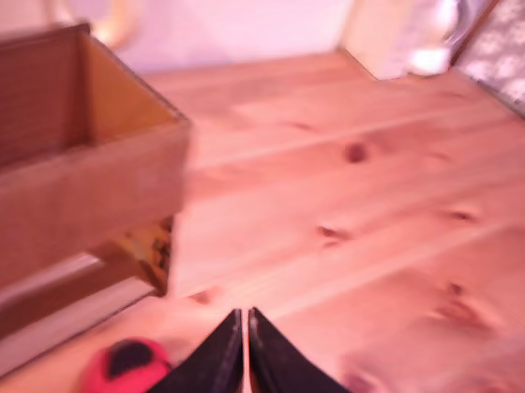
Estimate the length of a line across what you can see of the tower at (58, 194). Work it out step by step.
Physical size ≈ 20.3 cm
Opposite edges: (58, 28), (59, 343)
Size in the image = √((59 − 58)² + (343 − 28)²) = 315 px
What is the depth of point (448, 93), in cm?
62.9
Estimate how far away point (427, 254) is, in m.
0.416
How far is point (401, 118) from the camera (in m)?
0.564
